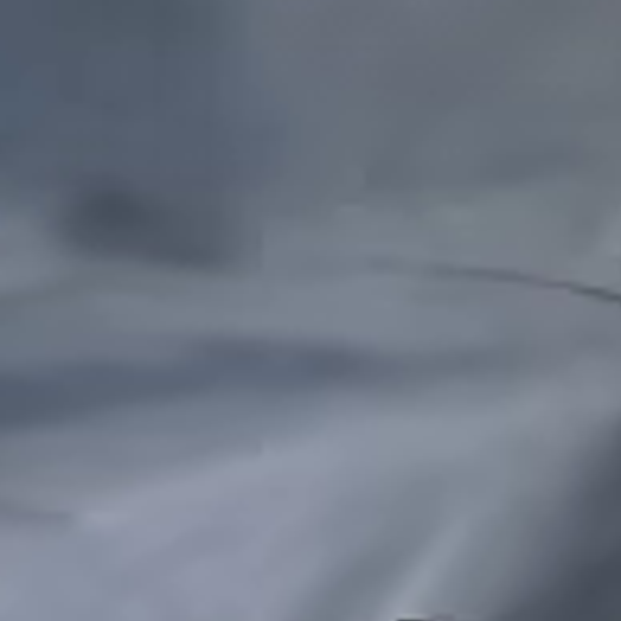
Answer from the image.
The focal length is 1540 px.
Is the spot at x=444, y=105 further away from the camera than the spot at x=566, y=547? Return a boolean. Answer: false
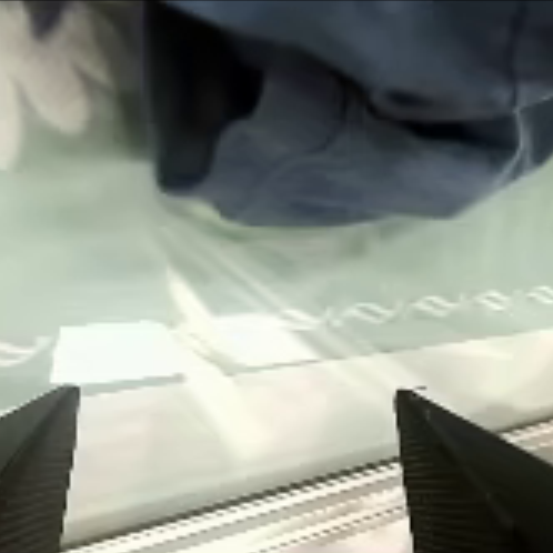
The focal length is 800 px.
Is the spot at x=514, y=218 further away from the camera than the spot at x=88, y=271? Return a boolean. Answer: true
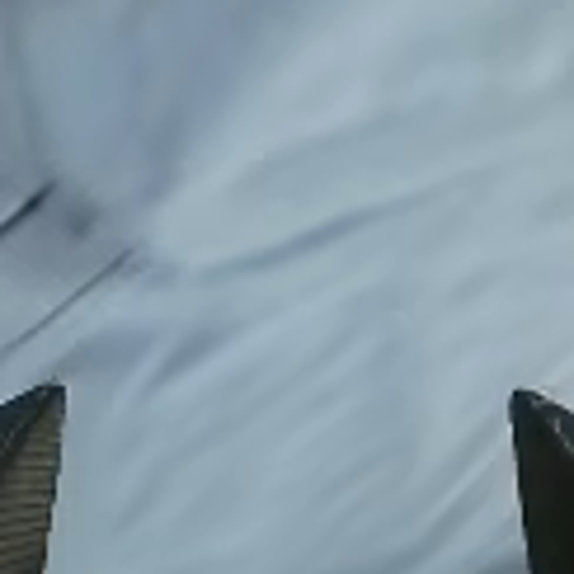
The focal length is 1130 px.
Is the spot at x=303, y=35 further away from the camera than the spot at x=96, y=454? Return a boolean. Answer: false
